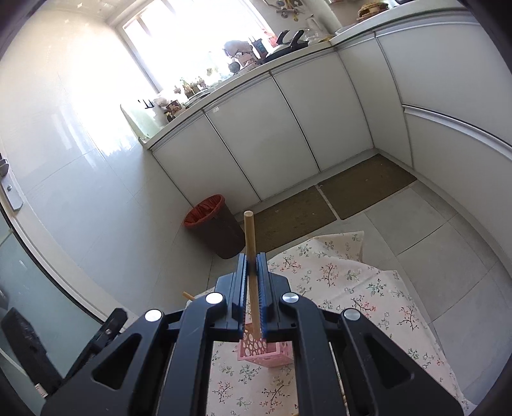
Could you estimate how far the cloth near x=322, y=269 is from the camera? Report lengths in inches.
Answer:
17 inches
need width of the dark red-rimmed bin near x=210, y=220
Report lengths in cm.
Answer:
22 centimetres
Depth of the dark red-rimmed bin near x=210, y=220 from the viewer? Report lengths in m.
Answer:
0.95 metres
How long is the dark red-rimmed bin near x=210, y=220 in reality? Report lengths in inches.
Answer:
14 inches
